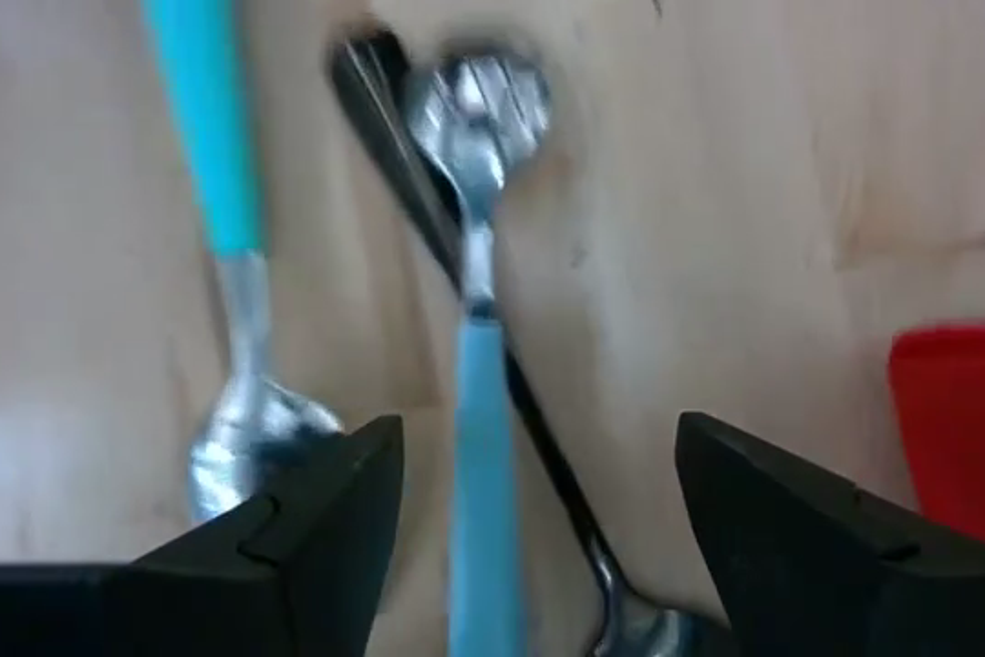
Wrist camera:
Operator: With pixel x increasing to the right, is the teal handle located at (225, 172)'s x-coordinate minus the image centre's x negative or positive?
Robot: negative
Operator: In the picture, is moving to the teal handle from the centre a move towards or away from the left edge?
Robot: towards
